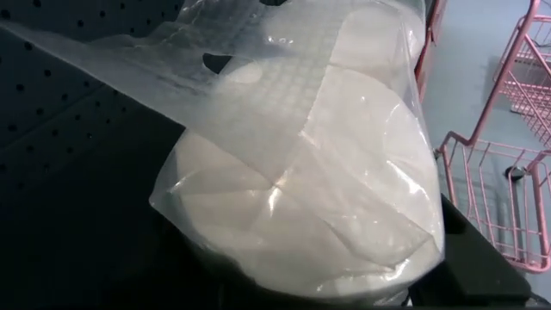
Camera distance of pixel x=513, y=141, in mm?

About 1566 millimetres from the camera.

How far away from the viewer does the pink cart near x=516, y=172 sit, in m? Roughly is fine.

I'd estimate 1.40 metres.

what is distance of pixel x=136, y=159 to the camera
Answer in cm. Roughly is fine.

The camera is 31 centimetres from pixel x=136, y=159.

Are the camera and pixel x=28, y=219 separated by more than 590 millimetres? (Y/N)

N

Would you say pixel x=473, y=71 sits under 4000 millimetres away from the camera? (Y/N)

Y

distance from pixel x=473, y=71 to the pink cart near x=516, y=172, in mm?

That's roughly 919 millimetres.

